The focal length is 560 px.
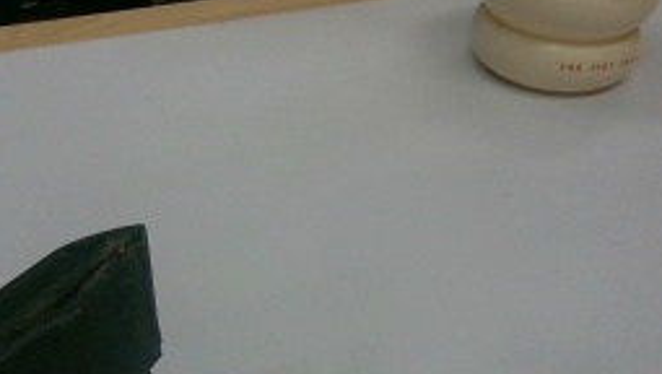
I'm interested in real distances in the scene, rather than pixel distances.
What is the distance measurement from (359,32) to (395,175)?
0.158 metres

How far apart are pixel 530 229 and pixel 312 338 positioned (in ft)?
0.347

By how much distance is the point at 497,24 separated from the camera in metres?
0.322

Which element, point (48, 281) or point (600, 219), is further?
point (600, 219)

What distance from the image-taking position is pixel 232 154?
281 mm

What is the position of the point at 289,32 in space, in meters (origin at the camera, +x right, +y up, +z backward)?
(-0.027, 0.103, -0.389)

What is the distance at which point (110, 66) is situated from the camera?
35.5cm

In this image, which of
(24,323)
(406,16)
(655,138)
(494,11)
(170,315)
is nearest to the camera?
(24,323)

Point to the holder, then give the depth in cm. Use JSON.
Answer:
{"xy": [569, 6], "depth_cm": 28.7}

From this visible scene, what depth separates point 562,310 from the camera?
201mm

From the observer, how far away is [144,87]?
335 millimetres

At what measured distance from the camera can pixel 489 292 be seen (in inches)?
8.24

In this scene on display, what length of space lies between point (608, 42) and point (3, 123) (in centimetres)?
32.4

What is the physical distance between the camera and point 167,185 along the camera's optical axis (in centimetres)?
26.4

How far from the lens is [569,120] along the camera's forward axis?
0.300 metres

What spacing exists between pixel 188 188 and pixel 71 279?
0.632ft

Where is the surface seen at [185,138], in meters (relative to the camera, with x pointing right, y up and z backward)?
(-0.072, 0.024, -0.293)

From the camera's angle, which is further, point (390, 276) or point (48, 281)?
point (390, 276)
